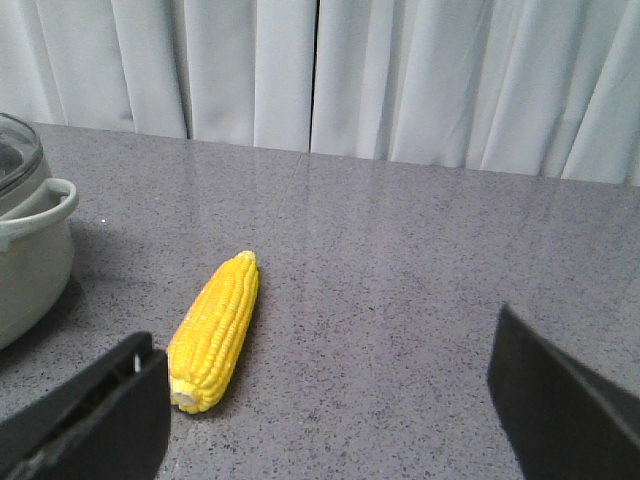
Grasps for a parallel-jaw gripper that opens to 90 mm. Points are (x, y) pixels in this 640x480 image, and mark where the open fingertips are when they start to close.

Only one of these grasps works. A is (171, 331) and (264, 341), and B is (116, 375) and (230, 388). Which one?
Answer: A

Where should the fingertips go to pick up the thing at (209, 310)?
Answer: [[169, 329], [272, 311]]

